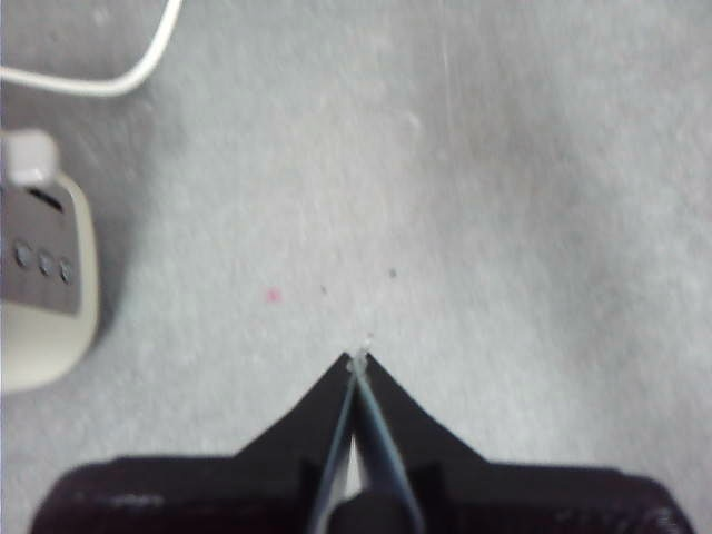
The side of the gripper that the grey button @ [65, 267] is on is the left.
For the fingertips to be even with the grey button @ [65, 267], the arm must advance 16 centimeters.
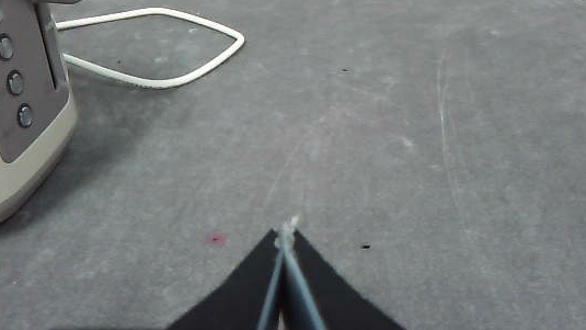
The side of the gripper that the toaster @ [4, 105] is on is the left.
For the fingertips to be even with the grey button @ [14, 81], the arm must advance 15 centimeters.
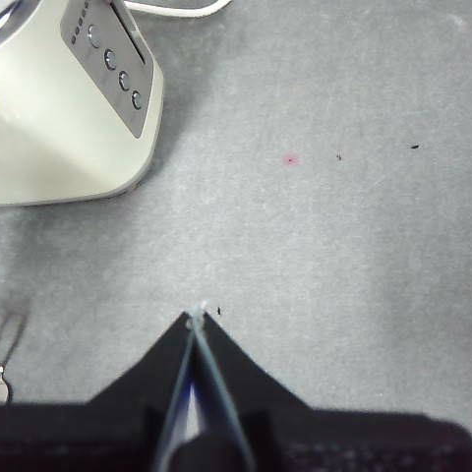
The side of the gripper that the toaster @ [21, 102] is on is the left.
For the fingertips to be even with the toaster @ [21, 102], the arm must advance 16 centimeters.
